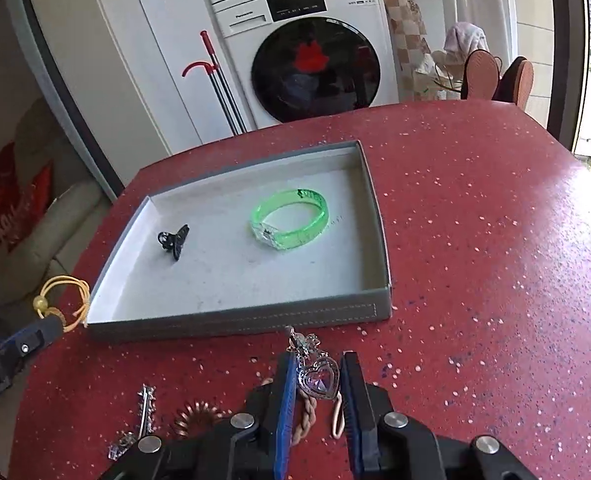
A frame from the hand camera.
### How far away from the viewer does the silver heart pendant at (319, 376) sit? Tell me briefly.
Around 12.0 centimeters.

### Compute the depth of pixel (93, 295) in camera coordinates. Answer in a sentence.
Pixel (93, 295) sits about 27.1 centimeters away.

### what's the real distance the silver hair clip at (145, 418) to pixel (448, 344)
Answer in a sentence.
I get 23.0 centimeters.

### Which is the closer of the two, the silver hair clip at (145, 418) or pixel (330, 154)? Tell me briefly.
Going with the silver hair clip at (145, 418).

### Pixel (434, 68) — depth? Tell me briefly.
Approximately 80.0 centimeters.

